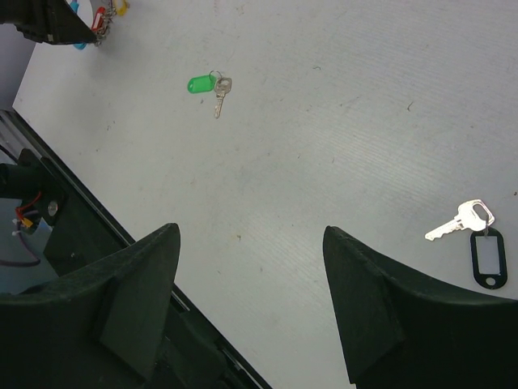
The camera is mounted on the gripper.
Which of these two is further from the camera: the black-tagged key @ (488,250), the tiny silver key @ (223,84)? Answer in JSON.
=> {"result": "tiny silver key"}
Please estimate how far the black-tagged key @ (488,250) lies from the tiny silver key @ (223,84). [centimetres] Answer in JSON.
=> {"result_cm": 33.5}
